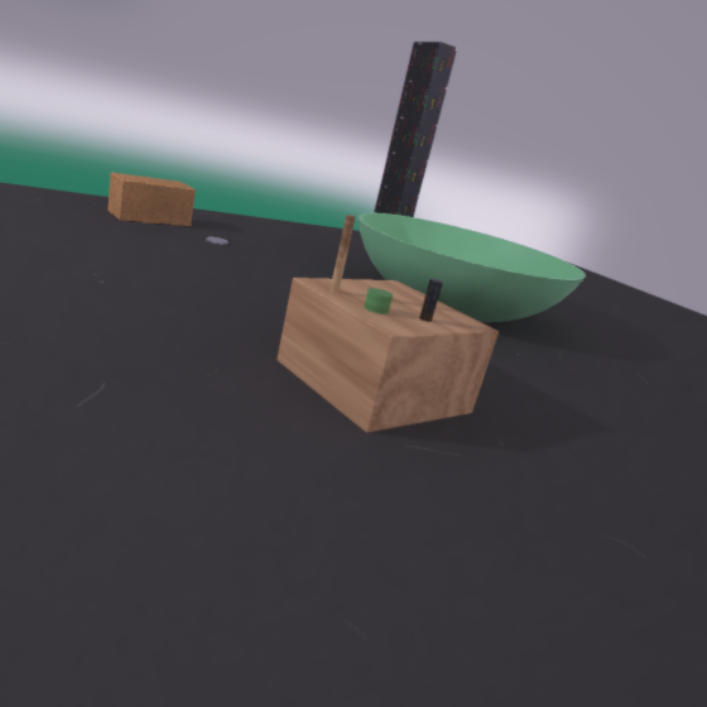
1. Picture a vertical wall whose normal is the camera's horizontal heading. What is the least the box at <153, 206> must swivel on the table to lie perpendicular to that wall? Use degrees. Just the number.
48
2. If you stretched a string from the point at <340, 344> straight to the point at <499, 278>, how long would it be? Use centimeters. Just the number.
18
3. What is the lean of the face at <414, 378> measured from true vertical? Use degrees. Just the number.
0
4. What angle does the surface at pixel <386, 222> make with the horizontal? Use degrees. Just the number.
69
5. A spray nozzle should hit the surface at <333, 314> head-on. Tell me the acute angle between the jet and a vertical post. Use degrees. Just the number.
90
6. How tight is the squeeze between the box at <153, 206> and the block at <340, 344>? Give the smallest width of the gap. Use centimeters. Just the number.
29
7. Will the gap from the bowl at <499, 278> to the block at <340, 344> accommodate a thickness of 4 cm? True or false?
True
